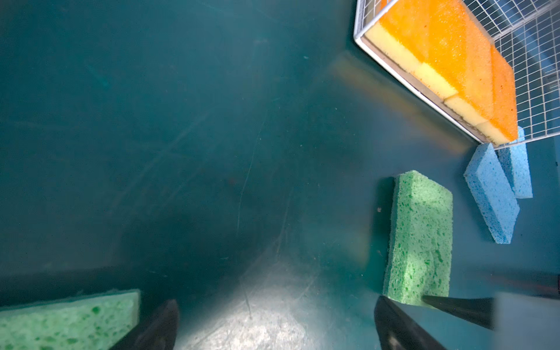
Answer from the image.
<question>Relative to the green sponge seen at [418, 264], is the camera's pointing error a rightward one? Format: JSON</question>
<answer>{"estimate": "no"}</answer>
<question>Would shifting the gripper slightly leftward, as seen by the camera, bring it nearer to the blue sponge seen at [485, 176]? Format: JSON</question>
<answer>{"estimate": "no"}</answer>
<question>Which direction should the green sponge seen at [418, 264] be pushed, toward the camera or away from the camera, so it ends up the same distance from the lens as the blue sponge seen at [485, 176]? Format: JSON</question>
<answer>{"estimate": "away from the camera"}</answer>
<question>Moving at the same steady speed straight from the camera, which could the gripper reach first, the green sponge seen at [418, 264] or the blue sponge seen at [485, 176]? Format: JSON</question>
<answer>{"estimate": "the green sponge"}</answer>
